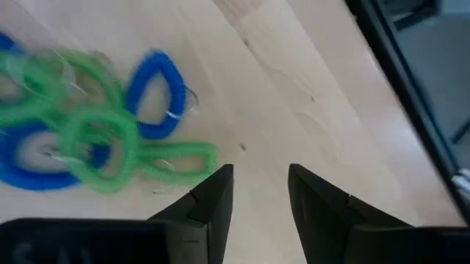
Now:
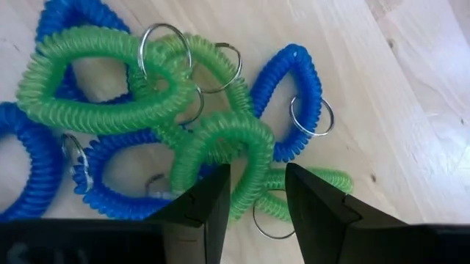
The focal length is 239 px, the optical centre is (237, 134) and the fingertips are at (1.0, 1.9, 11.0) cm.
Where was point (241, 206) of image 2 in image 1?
[124, 173]
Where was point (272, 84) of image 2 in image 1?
[142, 81]
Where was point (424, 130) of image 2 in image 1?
[281, 107]
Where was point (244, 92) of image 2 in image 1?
[117, 88]
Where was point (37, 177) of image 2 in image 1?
out of view
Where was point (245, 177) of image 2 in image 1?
[125, 153]
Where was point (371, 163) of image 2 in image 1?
[239, 136]
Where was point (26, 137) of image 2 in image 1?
out of view
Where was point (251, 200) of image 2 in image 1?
[130, 168]
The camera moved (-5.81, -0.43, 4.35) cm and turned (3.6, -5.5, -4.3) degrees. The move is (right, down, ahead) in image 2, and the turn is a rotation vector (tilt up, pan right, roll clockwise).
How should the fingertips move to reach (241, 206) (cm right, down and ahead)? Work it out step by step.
In image 1: (124, 173)
Lens distortion: small
Without the rotation = (124, 173) rotated by (-3.6, 5.5, 4.3) degrees = (147, 179)
Shift in x = 147 - 241 = -94 px
Pixels from centre = 147 - 237 = -90 px
Depth = (focal length * move right - pixels from centre * move ahead) / shift = (239 * (-5.81) - (-90) * 4.35) / (-94) = (-1388.59 - (-391.5)) / (-94) = -997.09 / (-94) = 10.6 cm
Right of the camera = (x - centre x) * depth / focal length = (241 - 237) * 10.6 / 239 = 0.2 cm
Down from the camera = (y - centre y) * depth / focal length = (206 - 134) * 10.6 / 239 = 3.2 cm
From the fingertips = (right, down, depth) - fingertips = (0.2, 3.2, 10.6) - (1.0, 1.9, 11.0) = (-0.8, 1.3, -0.4) cm
Between the fingers? maybe
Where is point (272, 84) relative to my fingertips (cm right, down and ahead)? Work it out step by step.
In image 1: (142, 81)
Lens distortion: small
Without the rotation = (142, 81) rotated by (-3.6, 5.5, 4.3) degrees = (172, 92)
Shift in x = 172 - 272 = -100 px
Pixels from centre = 172 - 237 = -65 px
Depth = (focal length * move right - pixels from centre * move ahead) / shift = (239 * (-5.81) - (-65) * 4.35) / (-100) = (-1388.59 - (-282.75)) / (-100) = -1105.84 / (-100) = 11.1 cm
Right of the camera = (x - centre x) * depth / focal length = (272 - 237) * 11.1 / 239 = 1.6 cm
Down from the camera = (y - centre y) * depth / focal length = (84 - 134) * 11.1 / 239 = -2.3 cm
From the fingertips = (right, down, depth) - fingertips = (1.6, -2.3, 11.1) - (1.0, 1.9, 11.0) = (0.6, -4.2, 0.1) cm
Between the fingers? no
